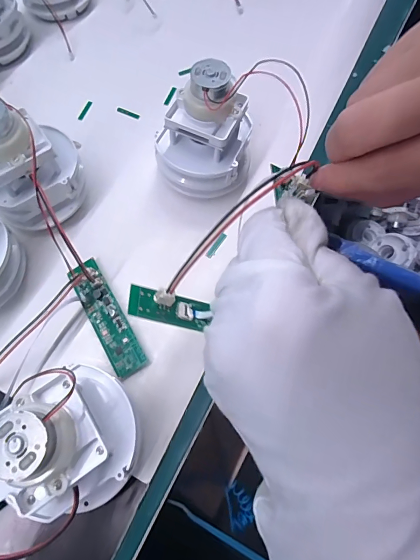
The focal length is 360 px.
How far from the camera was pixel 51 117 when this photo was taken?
29.6 cm

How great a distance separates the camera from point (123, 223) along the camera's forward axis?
0.267 metres

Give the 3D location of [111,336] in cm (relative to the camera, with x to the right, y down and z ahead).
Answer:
(-6.4, 3.5, 23.2)

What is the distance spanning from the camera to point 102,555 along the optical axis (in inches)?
7.72

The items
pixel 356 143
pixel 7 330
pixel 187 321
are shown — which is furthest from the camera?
pixel 7 330

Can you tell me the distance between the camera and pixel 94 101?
1.008 ft

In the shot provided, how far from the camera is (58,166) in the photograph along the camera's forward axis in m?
0.235

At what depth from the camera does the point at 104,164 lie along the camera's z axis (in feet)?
0.941

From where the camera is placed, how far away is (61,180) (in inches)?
9.14

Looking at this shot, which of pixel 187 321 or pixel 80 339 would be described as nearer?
pixel 187 321

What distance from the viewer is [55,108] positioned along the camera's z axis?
30.0cm

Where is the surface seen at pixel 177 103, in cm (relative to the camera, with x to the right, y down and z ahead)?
(-2.2, -11.7, 23.3)

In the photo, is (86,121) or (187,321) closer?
(187,321)

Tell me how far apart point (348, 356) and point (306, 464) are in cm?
3.5

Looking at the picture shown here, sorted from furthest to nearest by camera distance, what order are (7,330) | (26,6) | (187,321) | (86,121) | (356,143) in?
1. (26,6)
2. (86,121)
3. (7,330)
4. (187,321)
5. (356,143)

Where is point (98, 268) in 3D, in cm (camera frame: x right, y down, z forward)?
(-7.9, -0.9, 24.7)

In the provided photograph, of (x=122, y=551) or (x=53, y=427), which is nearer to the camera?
(x=53, y=427)

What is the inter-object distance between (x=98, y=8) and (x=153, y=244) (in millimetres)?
273

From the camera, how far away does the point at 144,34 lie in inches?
13.15

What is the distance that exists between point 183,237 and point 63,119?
0.501 ft

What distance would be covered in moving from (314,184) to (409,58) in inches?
2.33

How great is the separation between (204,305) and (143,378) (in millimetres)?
72

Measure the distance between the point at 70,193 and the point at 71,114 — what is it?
0.346ft
